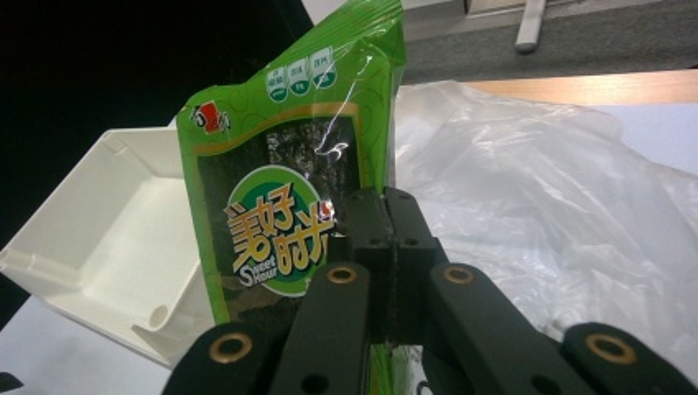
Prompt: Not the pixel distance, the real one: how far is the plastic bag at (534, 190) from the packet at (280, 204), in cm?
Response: Just about 17.5 cm.

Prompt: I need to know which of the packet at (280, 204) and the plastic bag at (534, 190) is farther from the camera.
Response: Probably the plastic bag.

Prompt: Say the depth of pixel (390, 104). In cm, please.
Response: Its depth is about 11.2 cm.

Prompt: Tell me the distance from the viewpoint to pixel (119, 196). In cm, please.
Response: Close to 47.0 cm.

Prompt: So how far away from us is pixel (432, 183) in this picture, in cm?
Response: It's roughly 31.5 cm from the lens.

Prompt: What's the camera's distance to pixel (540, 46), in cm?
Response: 128.6 cm or so.

